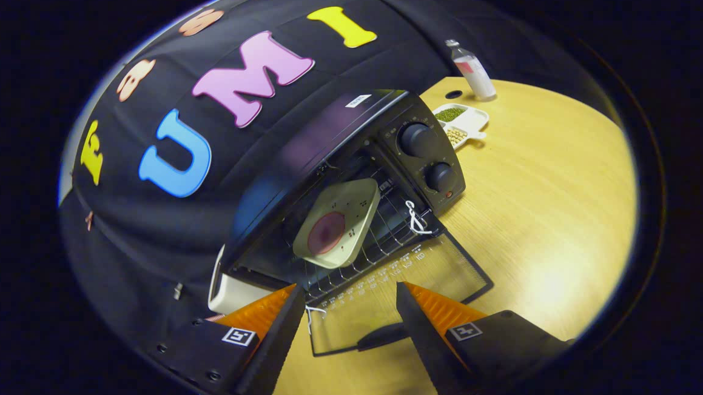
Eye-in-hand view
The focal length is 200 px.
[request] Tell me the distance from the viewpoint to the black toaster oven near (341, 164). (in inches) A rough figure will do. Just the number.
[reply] 7
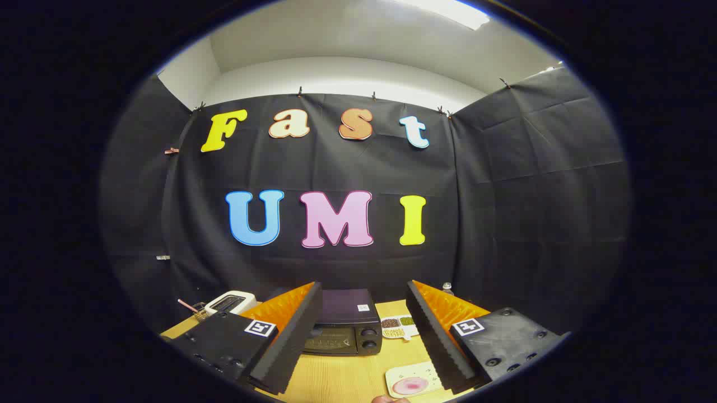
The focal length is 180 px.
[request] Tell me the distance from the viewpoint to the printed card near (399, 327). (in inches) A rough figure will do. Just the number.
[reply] 20
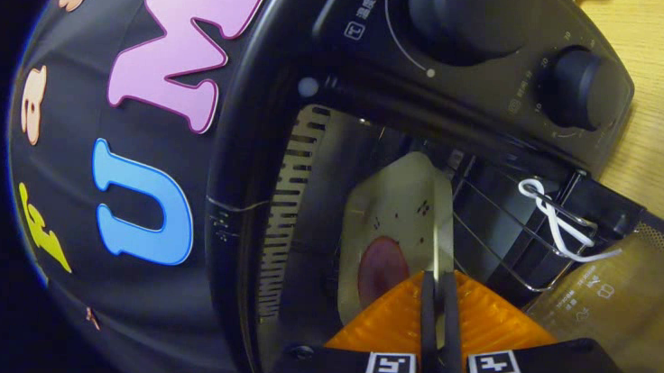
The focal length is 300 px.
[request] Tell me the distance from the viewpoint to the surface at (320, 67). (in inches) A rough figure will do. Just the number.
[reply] 3
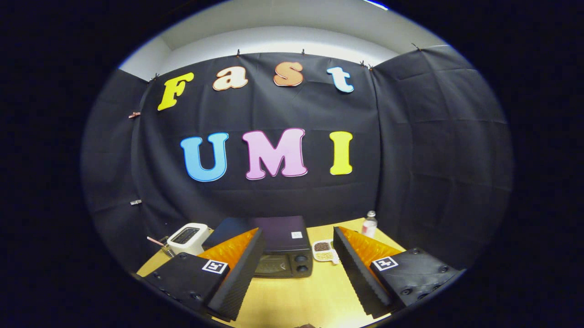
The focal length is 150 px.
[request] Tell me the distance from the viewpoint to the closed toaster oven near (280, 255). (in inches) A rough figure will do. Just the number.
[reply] 14
